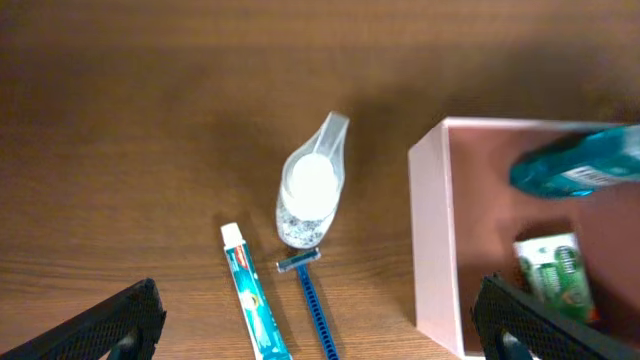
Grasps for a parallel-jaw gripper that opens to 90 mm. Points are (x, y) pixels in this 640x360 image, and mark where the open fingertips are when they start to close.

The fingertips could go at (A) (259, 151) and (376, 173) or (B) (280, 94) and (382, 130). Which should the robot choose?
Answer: A

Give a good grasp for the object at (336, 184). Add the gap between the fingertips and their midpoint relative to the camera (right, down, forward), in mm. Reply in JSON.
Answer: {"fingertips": [[271, 167], [356, 193]], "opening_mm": 62, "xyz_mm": [-5, 0, 226]}

